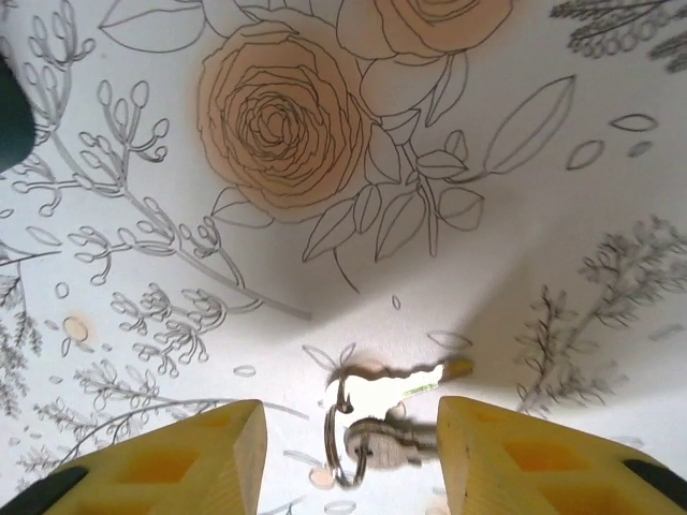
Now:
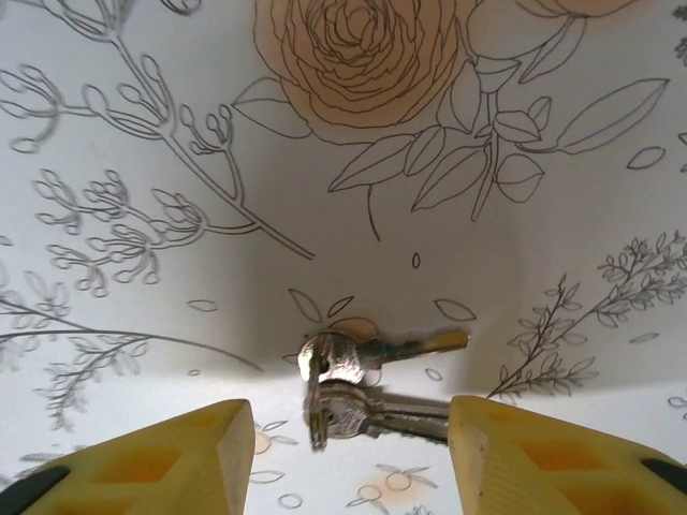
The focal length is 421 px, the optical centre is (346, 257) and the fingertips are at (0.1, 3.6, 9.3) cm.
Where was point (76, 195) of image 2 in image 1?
[137, 306]
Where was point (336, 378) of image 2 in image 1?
[365, 418]
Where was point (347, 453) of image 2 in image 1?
[402, 482]
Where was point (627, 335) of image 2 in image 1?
[644, 333]
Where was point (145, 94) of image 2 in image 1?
[154, 224]
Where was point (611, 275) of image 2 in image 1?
[597, 276]
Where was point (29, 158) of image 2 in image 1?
[102, 288]
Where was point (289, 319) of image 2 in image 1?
[310, 371]
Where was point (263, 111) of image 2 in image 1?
[233, 213]
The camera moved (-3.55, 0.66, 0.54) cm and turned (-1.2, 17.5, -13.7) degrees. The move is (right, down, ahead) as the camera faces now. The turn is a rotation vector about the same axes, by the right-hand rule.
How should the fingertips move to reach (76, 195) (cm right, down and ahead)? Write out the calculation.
Same point in image 1: (137, 306)
Lens distortion: small
With the camera's turn undone = (137, 306) rotated by (1.2, -17.5, 13.7) degrees = (-64, 227)
Parallax in x = -64 - 76 = -140 px
Pixels from centre = -64 - 346 = -410 px
Depth = (focal length * move right - pixels from centre * move ahead) / parallax = (421 * (-3.55) - (-410) * 0.54) / (-140) = (-1494.55 - (-221.4)) / (-140) = -1273.15 / (-140) = 9.1 cm
Right of the camera = (x - centre x) * depth / focal length = (76 - 346) * 9.1 / 421 = -5.8 cm
Down from the camera = (y - centre y) * depth / focal length = (195 - 257) * 9.1 / 421 = -1.3 cm
From the fingertips = (right, down, depth) - fingertips = (-5.8, -1.3, 9.1) - (0.1, 3.6, 9.3) = (-5.9, -4.9, -0.2) cm
Between the fingers? no
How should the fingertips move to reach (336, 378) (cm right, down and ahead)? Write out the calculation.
Same point in image 1: (365, 418)
Lens distortion: small
With the camera's turn undone = (365, 418) rotated by (1.2, -17.5, 13.7) degrees = (195, 400)
Parallax in x = 195 - 336 = -141 px
Pixels from centre = 195 - 346 = -151 px
Depth = (focal length * move right - pixels from centre * move ahead) / parallax = (421 * (-3.55) - (-151) * 0.54) / (-141) = (-1494.55 - (-81.54)) / (-141) = -1413.01 / (-141) = 10.0 cm
Right of the camera = (x - centre x) * depth / focal length = (336 - 346) * 10.0 / 421 = -0.2 cm
Down from the camera = (y - centre y) * depth / focal length = (378 - 257) * 10.0 / 421 = 2.9 cm
From the fingertips = (right, down, depth) - fingertips = (-0.2, 2.9, 10.0) - (0.1, 3.6, 9.3) = (-0.3, -0.7, 0.7) cm
Between the fingers? maybe
